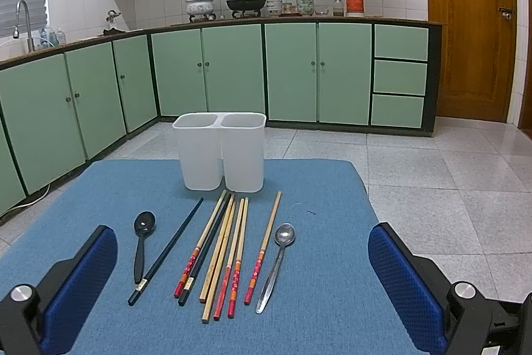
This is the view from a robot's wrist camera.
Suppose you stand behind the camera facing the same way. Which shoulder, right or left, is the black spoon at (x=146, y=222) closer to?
Left

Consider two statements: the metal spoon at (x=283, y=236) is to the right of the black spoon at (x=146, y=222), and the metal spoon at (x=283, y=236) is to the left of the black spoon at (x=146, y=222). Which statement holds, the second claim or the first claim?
The first claim

